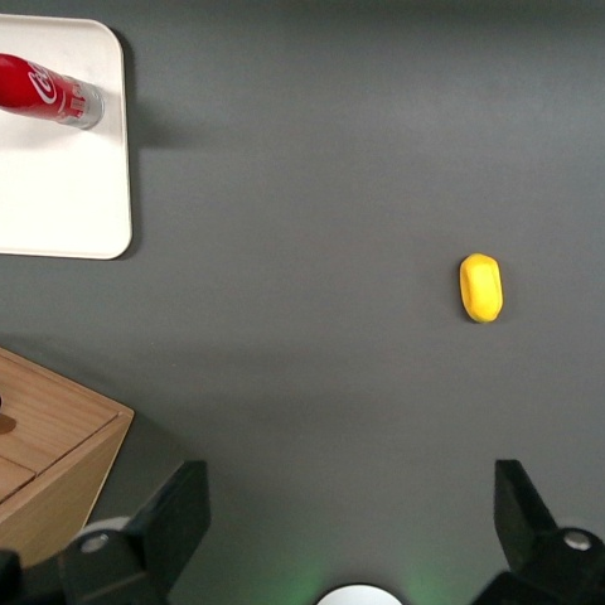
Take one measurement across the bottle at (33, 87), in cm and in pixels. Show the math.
True size ≈ 4.9 cm
Endpoints: (24, 115), (41, 66)
Apparent size = √((41 − 24)² + (115 − 66)²) = 52 px
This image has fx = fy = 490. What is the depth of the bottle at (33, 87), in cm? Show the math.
Depth = focal length × true size / apparent size = 490 × 4.9 / 52 = 46.2 cm
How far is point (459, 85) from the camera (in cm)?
55.0
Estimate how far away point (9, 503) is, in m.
0.428
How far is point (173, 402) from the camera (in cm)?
63.0
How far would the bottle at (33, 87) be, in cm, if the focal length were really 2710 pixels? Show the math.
Depth = focal length × true size / apparent size = 2710 × 4.9 / 52 = 255.4 cm
